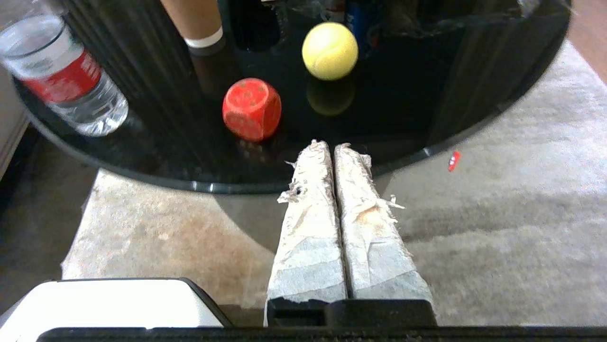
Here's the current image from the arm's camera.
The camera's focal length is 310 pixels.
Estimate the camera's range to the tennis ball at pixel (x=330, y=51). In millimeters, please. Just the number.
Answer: 341
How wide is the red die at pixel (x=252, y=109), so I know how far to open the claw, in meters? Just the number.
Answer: 0.063
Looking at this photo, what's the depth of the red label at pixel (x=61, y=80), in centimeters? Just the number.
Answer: 30.0
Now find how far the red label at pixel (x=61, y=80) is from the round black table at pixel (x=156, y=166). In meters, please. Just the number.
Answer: 0.121
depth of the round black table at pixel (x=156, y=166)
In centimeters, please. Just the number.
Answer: 34.2
